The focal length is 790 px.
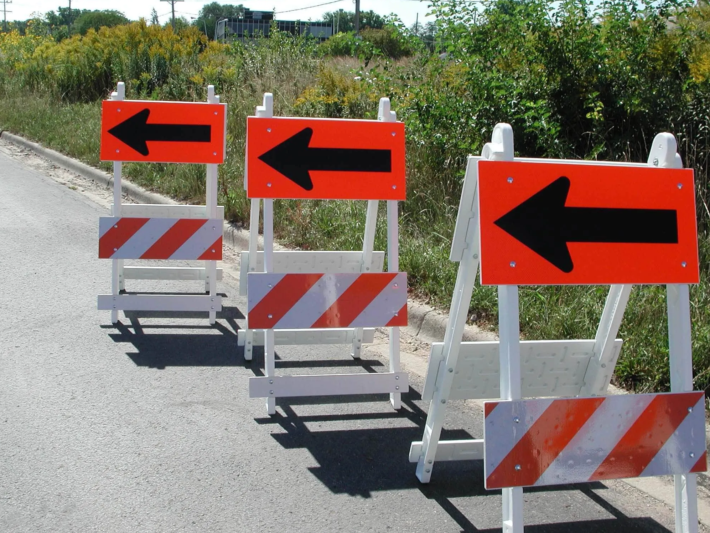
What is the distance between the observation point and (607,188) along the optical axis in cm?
317

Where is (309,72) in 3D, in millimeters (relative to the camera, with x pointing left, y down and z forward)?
(798, -3396, 13890)

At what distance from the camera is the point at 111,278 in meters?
7.23

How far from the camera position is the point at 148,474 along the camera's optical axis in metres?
3.87

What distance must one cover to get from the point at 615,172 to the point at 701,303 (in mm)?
2541

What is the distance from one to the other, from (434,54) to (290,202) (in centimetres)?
232

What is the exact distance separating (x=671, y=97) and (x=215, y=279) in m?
4.51

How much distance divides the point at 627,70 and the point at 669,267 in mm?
5016

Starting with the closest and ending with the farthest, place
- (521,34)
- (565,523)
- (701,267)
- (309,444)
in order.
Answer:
1. (565,523)
2. (309,444)
3. (701,267)
4. (521,34)

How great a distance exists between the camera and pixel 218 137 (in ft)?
21.7

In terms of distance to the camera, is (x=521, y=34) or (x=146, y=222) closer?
(x=146, y=222)

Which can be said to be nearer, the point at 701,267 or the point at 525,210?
the point at 525,210

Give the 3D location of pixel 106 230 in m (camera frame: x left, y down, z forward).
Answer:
(1.99, -0.29, 6.37)

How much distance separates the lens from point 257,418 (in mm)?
4686

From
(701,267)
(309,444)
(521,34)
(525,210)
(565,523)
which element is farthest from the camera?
(521,34)

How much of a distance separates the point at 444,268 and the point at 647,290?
1.64m

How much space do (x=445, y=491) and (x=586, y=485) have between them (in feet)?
2.39

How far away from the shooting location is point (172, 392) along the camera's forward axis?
4.98m

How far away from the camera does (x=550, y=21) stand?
7.48 metres

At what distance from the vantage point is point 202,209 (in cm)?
685

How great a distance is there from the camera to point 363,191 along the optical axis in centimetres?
492

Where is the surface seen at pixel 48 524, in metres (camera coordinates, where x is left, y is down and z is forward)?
(1.31, 1.10, 3.41)

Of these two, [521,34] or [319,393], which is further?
[521,34]
